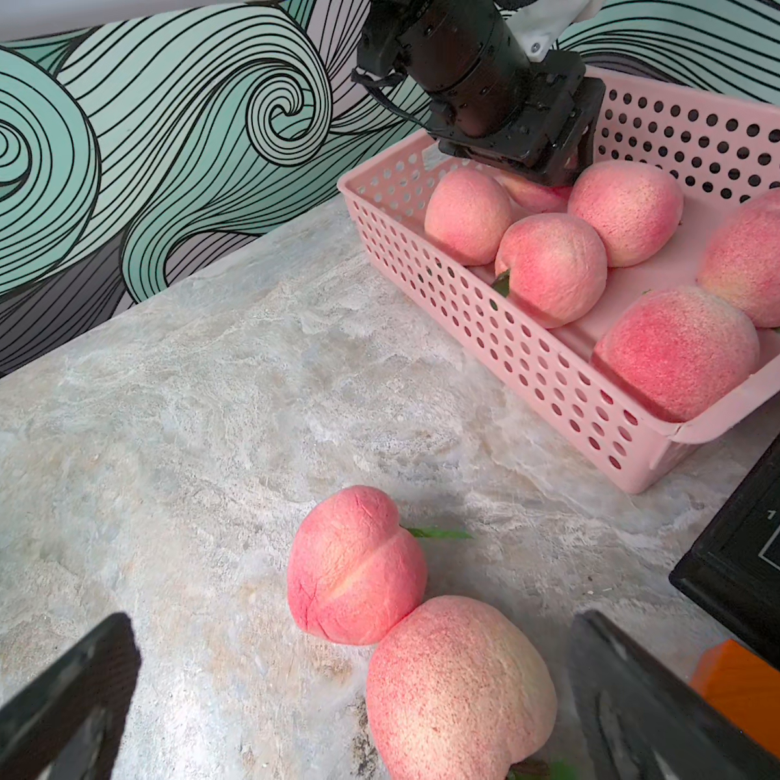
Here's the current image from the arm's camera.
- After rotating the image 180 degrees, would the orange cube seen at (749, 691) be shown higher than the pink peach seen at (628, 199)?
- Yes.
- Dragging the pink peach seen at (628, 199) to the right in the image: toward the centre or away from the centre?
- Away from the centre.
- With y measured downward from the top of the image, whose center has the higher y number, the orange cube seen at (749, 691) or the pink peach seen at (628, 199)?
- The orange cube.
